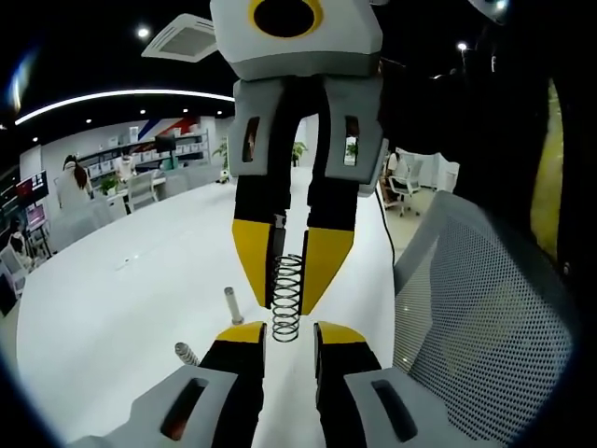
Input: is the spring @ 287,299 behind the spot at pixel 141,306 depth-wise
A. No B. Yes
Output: A.
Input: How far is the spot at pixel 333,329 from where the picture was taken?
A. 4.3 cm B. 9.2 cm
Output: B.
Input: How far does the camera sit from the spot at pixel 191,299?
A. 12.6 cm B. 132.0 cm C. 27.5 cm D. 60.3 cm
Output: C.
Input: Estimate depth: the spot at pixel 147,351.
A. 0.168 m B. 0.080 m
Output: A.
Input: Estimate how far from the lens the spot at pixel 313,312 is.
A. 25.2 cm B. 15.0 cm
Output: A.
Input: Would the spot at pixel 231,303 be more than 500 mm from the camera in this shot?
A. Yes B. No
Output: B.
